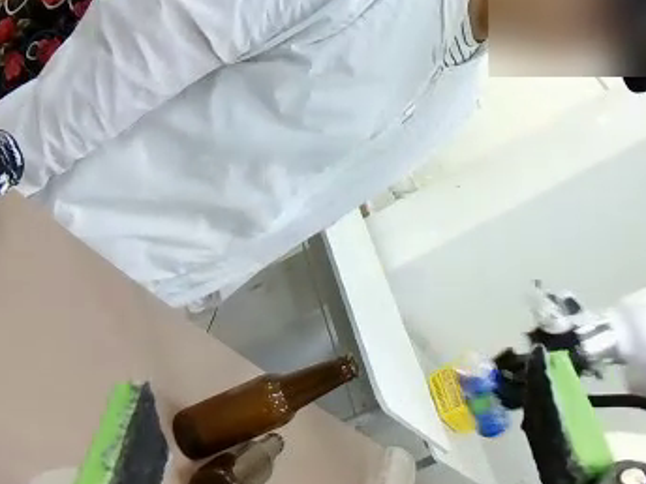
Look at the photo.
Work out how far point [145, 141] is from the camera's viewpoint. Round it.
2 feet
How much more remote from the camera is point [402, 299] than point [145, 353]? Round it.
7 feet
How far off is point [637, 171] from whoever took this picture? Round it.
8 feet
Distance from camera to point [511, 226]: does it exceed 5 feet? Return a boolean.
true
